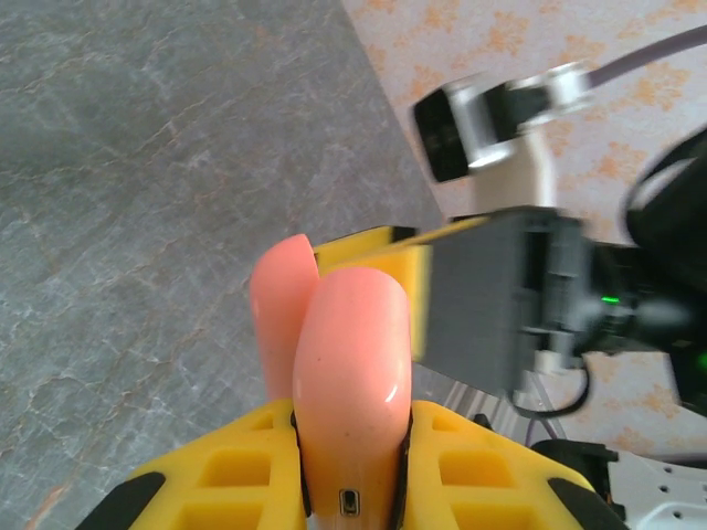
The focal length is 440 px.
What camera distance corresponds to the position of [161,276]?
28.2 centimetres

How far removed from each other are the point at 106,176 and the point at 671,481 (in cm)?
48.3

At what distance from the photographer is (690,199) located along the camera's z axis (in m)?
0.177

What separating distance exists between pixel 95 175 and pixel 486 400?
1.647 ft

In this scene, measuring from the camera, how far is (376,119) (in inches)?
22.01

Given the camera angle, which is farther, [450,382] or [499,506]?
[450,382]

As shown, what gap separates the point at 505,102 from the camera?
178 millimetres

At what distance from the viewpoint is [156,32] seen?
33.5cm

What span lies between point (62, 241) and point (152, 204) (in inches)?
2.49

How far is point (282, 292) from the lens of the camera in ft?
0.314

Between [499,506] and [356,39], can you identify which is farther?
[356,39]

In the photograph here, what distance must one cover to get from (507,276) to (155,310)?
0.221m

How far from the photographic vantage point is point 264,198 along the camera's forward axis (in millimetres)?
372

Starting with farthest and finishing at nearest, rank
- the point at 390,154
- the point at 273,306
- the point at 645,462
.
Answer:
the point at 390,154, the point at 645,462, the point at 273,306

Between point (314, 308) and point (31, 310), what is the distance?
21.5cm

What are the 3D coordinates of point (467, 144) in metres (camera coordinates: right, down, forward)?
(0.052, -0.053, 0.189)

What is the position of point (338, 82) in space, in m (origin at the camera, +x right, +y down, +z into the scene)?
(-0.011, -0.219, 0.516)

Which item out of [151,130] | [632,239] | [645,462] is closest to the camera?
[632,239]

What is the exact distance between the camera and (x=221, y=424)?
0.284 m

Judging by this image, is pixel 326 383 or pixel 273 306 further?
pixel 273 306

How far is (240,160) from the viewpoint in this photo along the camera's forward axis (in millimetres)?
363

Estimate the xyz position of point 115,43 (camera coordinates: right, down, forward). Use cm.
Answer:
(-16.5, -15.8, 30.5)
